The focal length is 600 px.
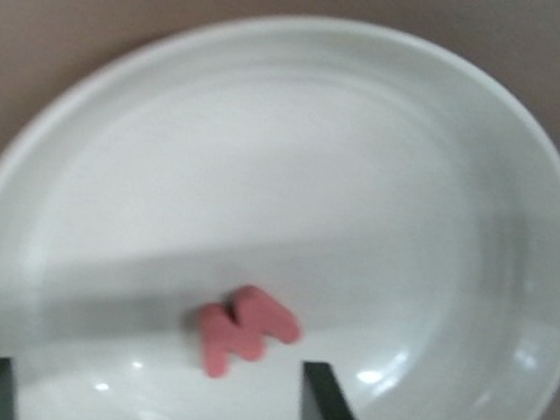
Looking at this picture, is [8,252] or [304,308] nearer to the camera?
[8,252]

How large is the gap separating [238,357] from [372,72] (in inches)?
4.26

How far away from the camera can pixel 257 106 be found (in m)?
0.178

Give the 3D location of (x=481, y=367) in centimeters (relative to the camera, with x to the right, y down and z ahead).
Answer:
(7.0, 5.5, 22.8)

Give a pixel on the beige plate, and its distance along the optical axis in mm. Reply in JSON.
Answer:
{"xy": [89, 125], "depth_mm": 160}

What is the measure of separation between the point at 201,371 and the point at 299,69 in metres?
0.112

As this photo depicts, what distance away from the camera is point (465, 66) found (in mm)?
167

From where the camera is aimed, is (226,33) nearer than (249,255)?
Yes

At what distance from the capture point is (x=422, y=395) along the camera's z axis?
0.235 metres

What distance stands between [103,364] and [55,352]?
1.7cm

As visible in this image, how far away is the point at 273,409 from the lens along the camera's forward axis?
22.9 cm

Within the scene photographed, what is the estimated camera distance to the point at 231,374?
21.9cm

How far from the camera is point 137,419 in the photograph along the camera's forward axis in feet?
0.710

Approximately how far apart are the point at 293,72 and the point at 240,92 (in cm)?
1.6

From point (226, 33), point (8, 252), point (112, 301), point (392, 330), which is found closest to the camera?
point (226, 33)

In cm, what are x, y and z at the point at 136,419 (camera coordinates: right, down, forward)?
(-5.2, 7.5, 21.6)

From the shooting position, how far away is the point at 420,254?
214 millimetres

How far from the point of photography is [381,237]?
208 mm
